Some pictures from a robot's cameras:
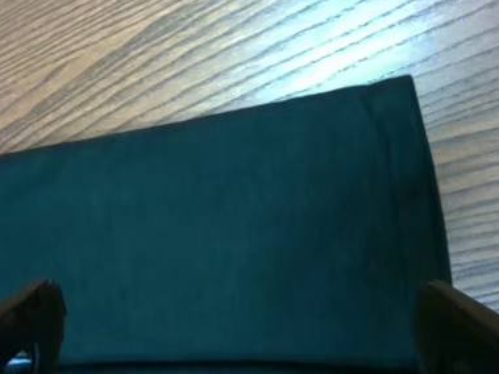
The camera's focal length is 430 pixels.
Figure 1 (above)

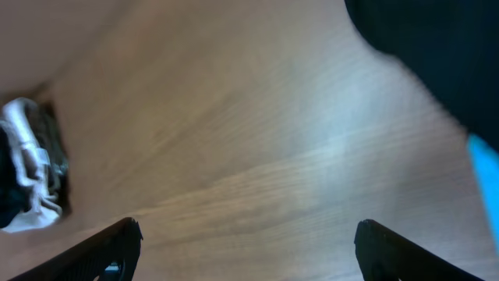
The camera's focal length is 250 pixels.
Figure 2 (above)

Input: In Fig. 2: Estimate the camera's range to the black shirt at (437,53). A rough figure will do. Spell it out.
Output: Twenty-five centimetres
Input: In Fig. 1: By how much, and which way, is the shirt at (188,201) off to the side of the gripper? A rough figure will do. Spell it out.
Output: Left: three centimetres
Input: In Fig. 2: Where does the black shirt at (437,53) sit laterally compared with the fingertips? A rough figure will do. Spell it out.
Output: Right: nineteen centimetres
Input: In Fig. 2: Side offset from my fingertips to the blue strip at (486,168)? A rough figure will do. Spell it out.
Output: Right: twenty-three centimetres
